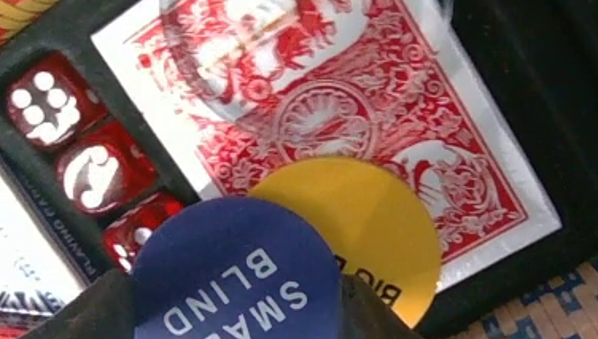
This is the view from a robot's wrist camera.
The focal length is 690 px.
- From this vantage point, how far off is the spot at (x=229, y=42)?
- It's roughly 14.6 cm from the lens.
- Say the depth of the spot at (x=517, y=53).
- I'd say 13.2 cm.
- Please tell me the depth of the spot at (x=32, y=303) as seen from the camera.
- Maybe 16.3 cm.
- How far apart, point to point, are the spot at (x=517, y=53) and the spot at (x=482, y=18)?
- I get 1.0 cm.
- What's the depth to the spot at (x=225, y=48)?
- Somewhere near 14.6 cm.
